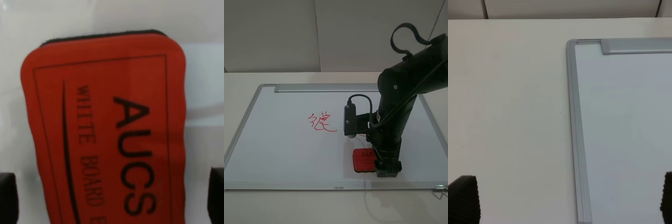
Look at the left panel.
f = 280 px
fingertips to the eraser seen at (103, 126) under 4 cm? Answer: Yes
